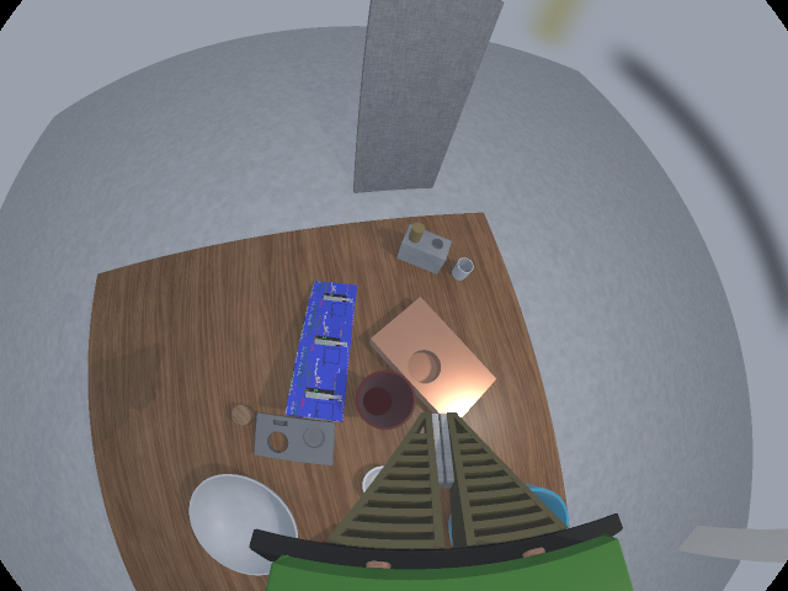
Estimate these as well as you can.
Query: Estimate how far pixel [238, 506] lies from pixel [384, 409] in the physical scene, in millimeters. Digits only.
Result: 295
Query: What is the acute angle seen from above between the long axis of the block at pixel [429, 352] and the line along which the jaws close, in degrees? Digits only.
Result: 45
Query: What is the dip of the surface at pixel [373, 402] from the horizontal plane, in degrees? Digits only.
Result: 0
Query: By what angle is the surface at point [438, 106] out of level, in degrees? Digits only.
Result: 90
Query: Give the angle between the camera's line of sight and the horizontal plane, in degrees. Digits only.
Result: 67
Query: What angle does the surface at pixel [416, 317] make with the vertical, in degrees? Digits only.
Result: 90
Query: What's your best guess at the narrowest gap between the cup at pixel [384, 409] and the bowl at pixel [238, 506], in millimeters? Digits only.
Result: 173
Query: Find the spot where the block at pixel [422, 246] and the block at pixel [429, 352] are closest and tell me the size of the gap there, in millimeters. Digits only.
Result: 69
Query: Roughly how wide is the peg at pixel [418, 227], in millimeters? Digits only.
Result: 21
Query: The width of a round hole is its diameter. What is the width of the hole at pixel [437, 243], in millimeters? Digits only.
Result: 21
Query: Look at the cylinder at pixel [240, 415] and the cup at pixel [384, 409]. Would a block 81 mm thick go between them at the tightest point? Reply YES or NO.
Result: YES
